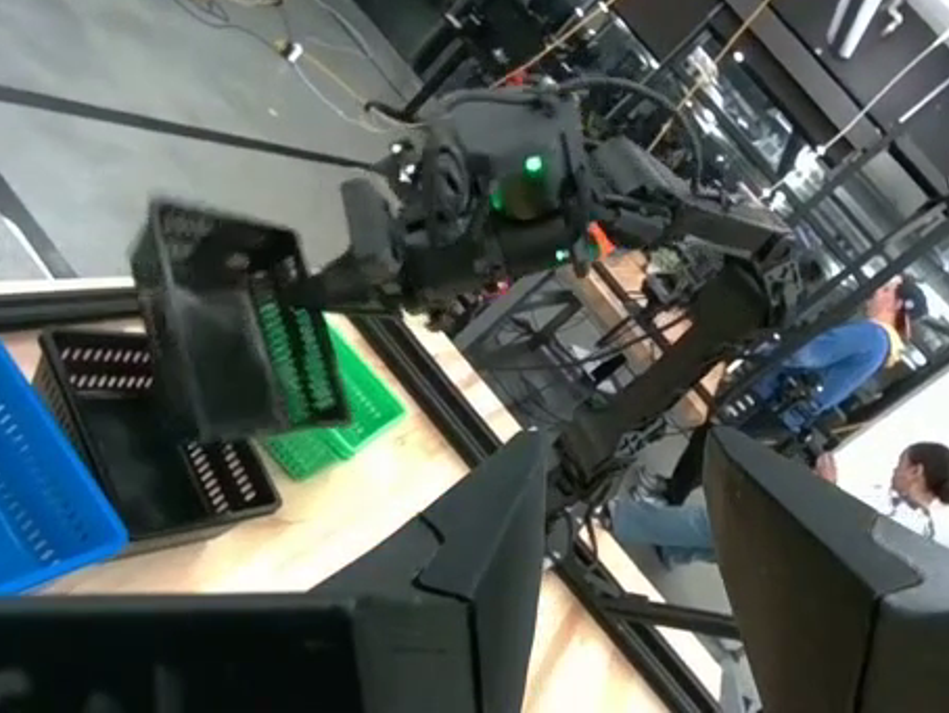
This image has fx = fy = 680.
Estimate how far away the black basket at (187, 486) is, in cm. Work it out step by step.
True size ~ 16.6 cm
Edges: (98, 332), (209, 536)
Apparent size = sqrt((209 - 98)**2 + (536 - 332)**2) = 232 px
Depth = focal length * true size / apparent size = 680 * 16.6 / 232 = 48.7 cm
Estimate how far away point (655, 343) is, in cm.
199.3
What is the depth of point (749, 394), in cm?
267.6
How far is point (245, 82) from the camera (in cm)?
307.9
